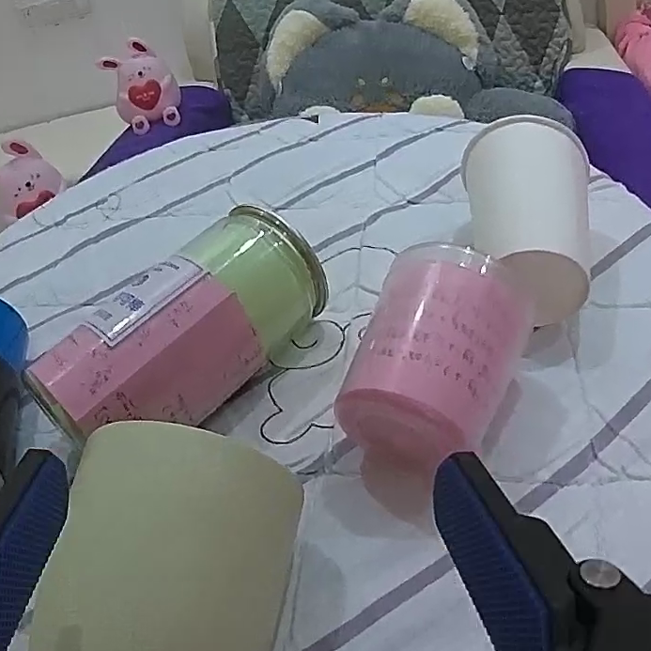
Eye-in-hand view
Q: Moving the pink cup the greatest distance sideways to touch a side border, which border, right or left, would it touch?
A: Left.
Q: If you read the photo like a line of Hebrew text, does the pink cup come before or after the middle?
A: Before.
